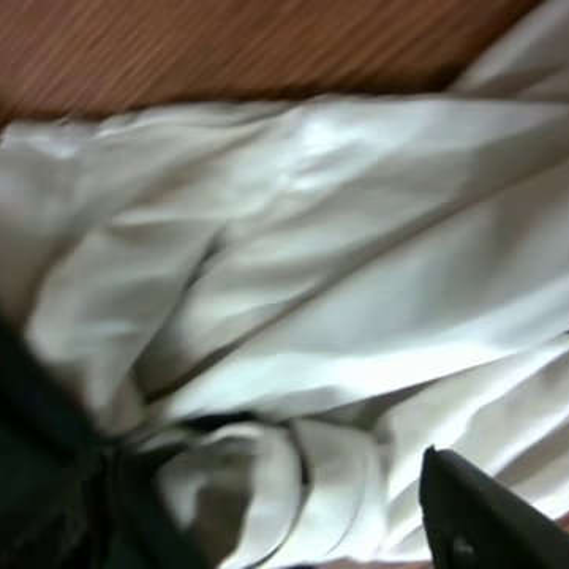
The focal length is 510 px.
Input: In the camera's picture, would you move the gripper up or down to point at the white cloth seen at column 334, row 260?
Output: Up
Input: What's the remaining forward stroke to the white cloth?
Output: 5.0 centimeters
